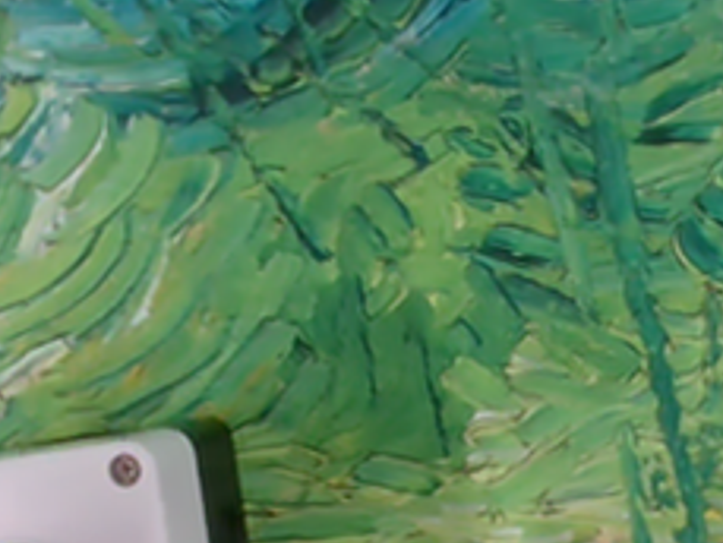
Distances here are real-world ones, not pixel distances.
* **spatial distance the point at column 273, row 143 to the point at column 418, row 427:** 9.1 cm
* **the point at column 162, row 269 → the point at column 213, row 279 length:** 1.5 cm
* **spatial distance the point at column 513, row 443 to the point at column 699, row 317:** 6.4 cm
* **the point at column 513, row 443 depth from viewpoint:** 40.1 cm
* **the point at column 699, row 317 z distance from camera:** 39.0 cm
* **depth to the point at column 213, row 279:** 42.1 cm
